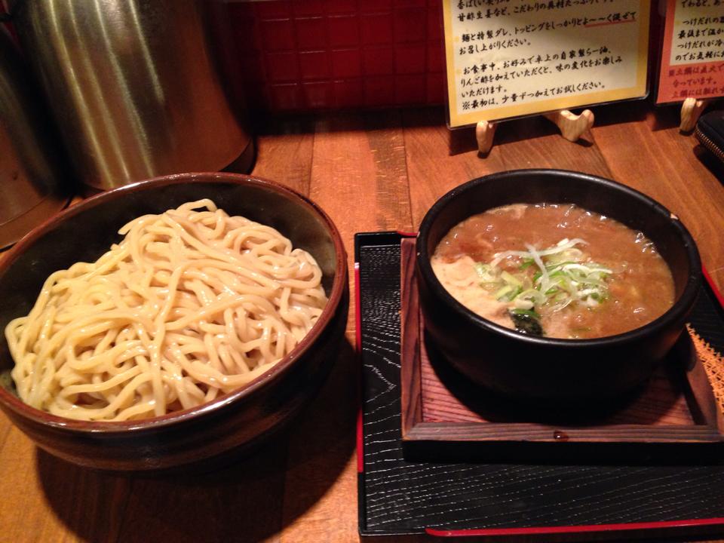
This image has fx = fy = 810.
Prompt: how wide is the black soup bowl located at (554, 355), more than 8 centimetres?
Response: Yes

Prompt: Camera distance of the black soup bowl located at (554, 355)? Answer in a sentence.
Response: It's 38.8 centimetres away.

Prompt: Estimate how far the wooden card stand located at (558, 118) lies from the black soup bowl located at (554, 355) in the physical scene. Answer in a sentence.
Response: I'd say 36.1 centimetres.

